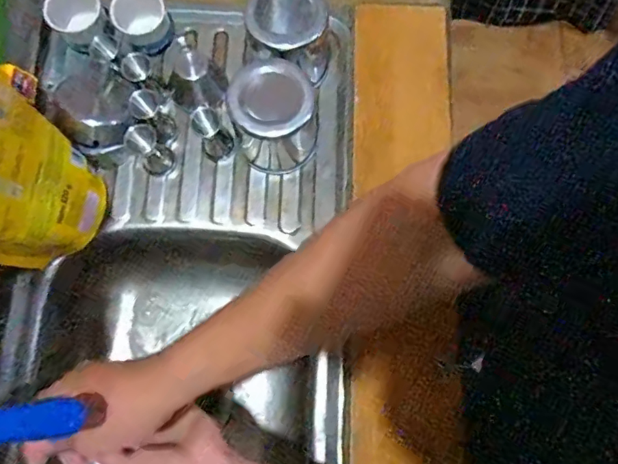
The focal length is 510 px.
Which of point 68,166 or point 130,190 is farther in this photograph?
point 130,190

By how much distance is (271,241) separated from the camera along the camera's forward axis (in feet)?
2.023

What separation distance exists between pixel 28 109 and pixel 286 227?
0.298 metres

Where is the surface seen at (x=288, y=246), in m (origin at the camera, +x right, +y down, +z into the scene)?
(-0.025, 0.017, 0.613)

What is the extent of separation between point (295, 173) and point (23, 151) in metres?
0.291

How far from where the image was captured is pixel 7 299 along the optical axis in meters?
0.597

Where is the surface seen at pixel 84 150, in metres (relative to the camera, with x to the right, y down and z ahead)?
(-0.260, -0.095, 0.593)

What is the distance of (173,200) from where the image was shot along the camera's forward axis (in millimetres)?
629

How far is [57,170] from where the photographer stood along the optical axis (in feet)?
1.798

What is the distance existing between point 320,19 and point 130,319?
1.522ft

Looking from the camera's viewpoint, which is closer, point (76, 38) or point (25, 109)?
point (25, 109)

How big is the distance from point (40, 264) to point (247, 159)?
26.4 cm

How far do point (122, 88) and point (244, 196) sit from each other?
214 millimetres

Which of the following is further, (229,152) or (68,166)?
(229,152)

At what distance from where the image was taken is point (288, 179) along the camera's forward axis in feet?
2.053

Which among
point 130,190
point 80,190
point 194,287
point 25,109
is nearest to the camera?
point 25,109

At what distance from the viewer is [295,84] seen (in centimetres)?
55.8

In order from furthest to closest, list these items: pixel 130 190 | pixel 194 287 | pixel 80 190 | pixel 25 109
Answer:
pixel 194 287
pixel 130 190
pixel 80 190
pixel 25 109

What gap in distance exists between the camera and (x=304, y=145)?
629mm

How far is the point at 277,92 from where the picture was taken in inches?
21.58

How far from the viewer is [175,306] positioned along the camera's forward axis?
0.709m

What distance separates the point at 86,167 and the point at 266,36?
254 millimetres

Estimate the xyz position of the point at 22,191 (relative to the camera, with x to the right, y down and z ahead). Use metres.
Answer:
(-0.283, -0.040, 0.506)
